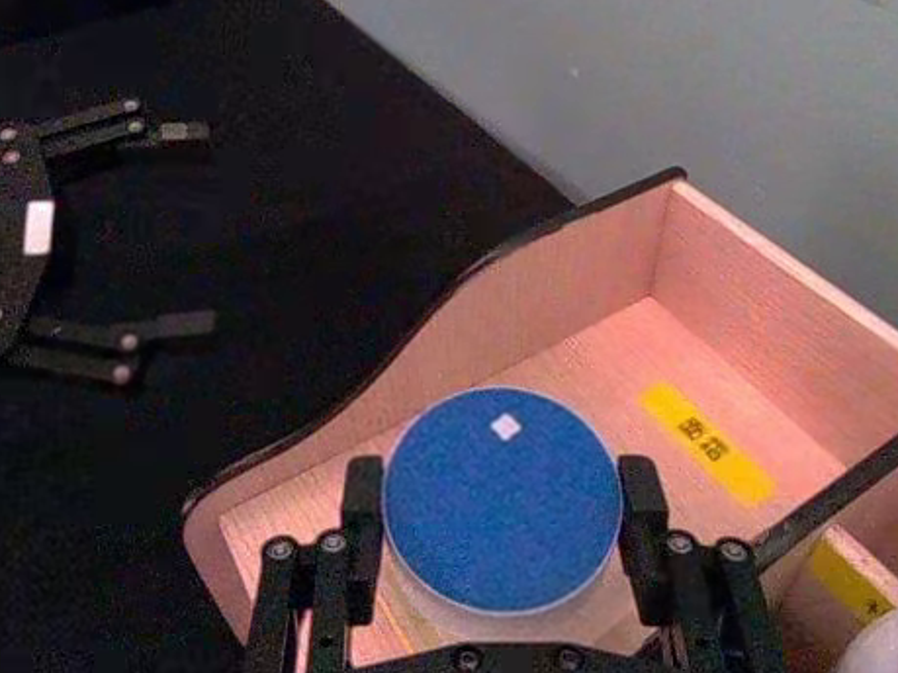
[INFO] the jar @ (503, 503) physical width: 4.6 centimetres
